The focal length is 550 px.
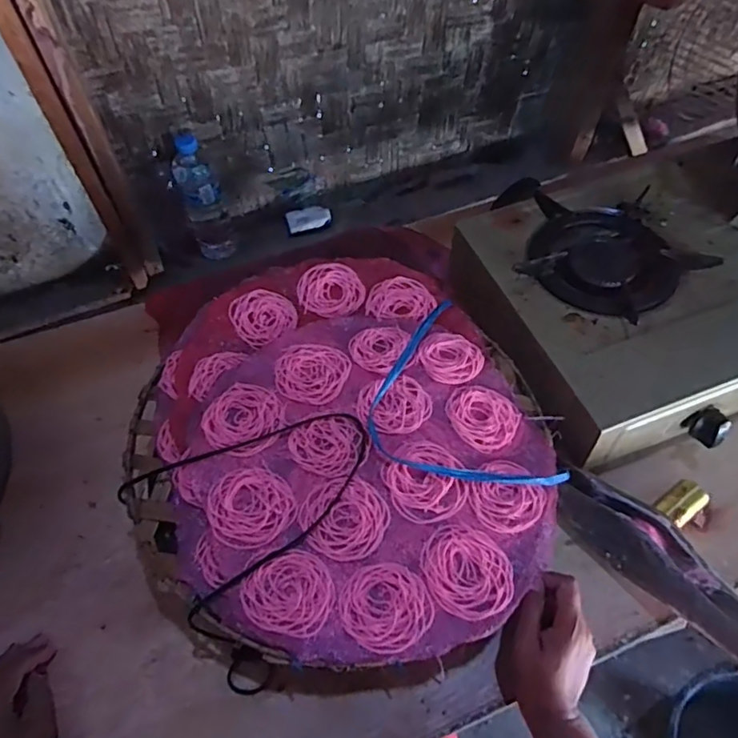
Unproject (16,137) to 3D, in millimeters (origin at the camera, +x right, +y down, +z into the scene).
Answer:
(-476, -313, 740)

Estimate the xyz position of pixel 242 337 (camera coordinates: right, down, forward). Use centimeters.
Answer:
(-14.4, -3.6, 62.4)

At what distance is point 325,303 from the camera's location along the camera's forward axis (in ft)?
2.173

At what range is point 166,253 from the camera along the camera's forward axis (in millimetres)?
967

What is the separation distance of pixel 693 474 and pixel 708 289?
220mm

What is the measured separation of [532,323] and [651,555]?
0.880ft

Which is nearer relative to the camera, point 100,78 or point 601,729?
point 100,78

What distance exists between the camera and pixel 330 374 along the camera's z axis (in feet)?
1.952

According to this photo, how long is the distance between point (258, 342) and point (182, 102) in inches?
18.05

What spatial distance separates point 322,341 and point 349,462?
0.495 ft

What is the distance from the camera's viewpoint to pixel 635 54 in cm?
109.7

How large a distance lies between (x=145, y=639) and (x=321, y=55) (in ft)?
2.748

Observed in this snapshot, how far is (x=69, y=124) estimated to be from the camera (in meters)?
0.701

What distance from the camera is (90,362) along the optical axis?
2.526 feet

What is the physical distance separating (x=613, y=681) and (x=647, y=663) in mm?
102

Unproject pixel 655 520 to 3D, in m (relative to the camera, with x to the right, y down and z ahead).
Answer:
(0.291, 0.154, 0.556)

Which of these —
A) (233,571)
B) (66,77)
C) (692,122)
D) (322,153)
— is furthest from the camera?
(692,122)

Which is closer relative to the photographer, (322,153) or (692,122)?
(322,153)

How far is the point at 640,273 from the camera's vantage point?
0.675 meters

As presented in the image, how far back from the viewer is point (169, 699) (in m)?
0.520

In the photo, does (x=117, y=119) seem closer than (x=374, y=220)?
Yes

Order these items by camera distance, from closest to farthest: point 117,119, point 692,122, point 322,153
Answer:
point 117,119 < point 322,153 < point 692,122

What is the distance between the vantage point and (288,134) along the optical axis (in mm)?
943
